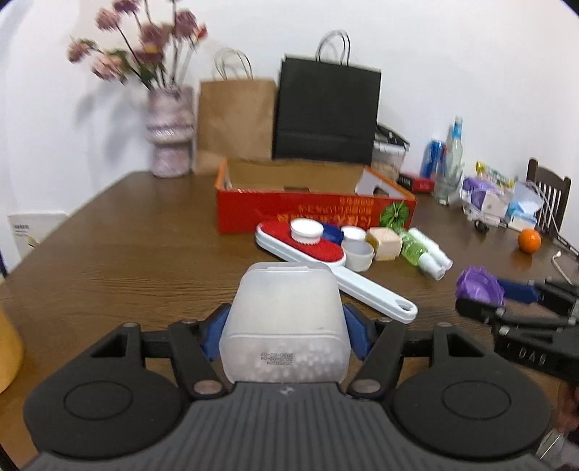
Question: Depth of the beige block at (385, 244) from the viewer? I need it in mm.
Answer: It's roughly 356mm from the lens.

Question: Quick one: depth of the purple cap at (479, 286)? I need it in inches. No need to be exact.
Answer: Around 8in.

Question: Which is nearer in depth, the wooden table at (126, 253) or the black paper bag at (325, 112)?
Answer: The nearer one is the wooden table.

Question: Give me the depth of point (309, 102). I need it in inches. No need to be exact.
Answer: 23in, roughly.

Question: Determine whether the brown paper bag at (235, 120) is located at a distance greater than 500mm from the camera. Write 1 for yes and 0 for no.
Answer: 1

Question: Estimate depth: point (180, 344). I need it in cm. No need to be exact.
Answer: 8cm, roughly.

